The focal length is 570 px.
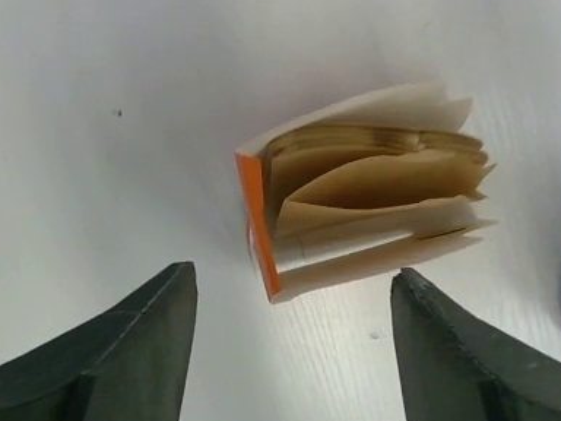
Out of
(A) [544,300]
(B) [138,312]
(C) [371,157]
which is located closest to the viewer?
(B) [138,312]

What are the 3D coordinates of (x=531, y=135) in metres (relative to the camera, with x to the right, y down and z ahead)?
(0.144, -0.043, 0.325)

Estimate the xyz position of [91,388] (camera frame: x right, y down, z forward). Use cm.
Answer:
(-2.5, 2.4, 7.6)

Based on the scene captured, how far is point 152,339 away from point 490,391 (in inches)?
2.40

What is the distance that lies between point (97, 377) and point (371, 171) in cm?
15.9

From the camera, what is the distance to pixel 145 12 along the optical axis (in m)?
0.307

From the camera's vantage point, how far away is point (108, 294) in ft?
1.049

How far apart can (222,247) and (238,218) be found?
0.061 ft

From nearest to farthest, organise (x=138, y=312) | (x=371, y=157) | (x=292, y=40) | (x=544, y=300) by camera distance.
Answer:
(x=138, y=312) < (x=371, y=157) < (x=292, y=40) < (x=544, y=300)

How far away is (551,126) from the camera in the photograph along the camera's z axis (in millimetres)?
325

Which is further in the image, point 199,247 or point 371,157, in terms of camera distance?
point 199,247

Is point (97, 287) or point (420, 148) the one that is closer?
point (420, 148)

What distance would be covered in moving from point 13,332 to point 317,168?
21.0 centimetres

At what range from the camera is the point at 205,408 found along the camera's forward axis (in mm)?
329

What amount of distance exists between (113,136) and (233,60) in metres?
0.077

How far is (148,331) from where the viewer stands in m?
0.105

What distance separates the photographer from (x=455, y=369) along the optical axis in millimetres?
89

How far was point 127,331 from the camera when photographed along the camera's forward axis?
98 mm

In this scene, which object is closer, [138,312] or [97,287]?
[138,312]

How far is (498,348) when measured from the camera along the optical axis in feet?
0.297

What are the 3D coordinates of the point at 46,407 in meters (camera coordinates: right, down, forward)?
(-0.027, 0.022, 0.064)

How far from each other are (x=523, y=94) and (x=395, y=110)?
14.0 cm

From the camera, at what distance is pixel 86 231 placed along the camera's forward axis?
0.316m
